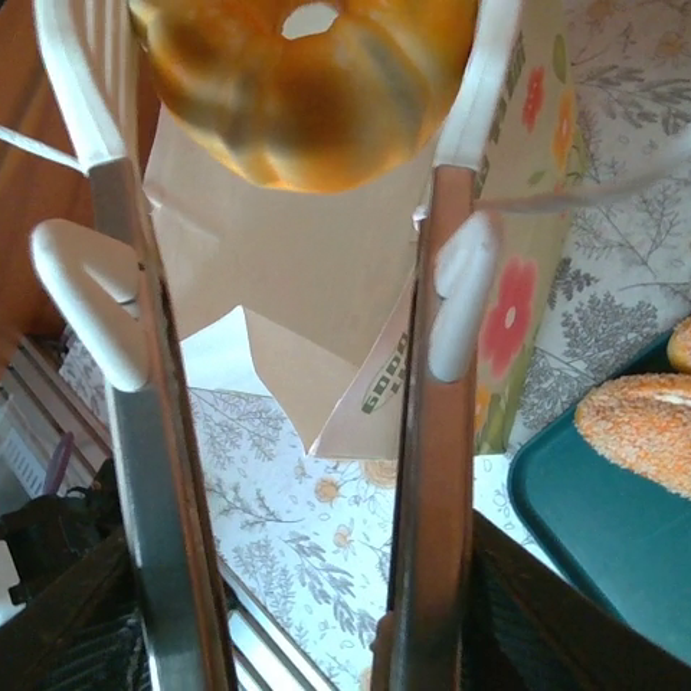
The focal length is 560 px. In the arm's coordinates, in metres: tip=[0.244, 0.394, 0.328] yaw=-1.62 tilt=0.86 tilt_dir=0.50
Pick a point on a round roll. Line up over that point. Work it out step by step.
Round roll: at (297, 87)
Where the gripper would land: (303, 538)
Offset right in the picture ≈ 0.005 m
Offset up in the picture ≈ 0.081 m
Picture right, in the arm's axes = (cos(yaw), sin(yaw)) = (cos(-1.62), sin(-1.62)) = (-0.049, -0.999)
Picture up, in the arm's axes = (-sin(yaw), cos(yaw)) = (0.999, -0.049)
Move = offset right × picture right + offset up × picture up = 0.005 × (-0.049, -0.999) + 0.081 × (0.999, -0.049) = (0.081, -0.009) m
Goal = tip + move = (0.244, 0.394) + (0.081, -0.009) = (0.325, 0.385) m
Distance to move = √(0.081² + (-0.009)²) = 0.081 m
Already lined up (within 0.02 m)? 0.081 ≥ 0.02, so no
